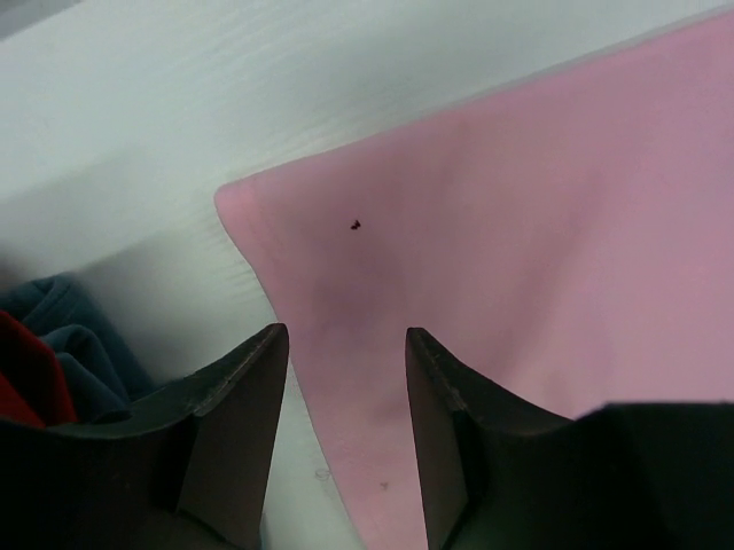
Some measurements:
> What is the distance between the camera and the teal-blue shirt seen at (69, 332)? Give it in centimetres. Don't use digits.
sixteen centimetres
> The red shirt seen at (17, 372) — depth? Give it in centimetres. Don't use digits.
twelve centimetres
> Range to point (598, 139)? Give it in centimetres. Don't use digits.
sixteen centimetres
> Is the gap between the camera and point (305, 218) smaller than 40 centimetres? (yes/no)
yes
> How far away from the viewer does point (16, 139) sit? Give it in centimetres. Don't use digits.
seventeen centimetres
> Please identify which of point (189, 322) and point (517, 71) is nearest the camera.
point (517, 71)
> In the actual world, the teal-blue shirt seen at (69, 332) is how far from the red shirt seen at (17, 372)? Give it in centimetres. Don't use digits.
four centimetres
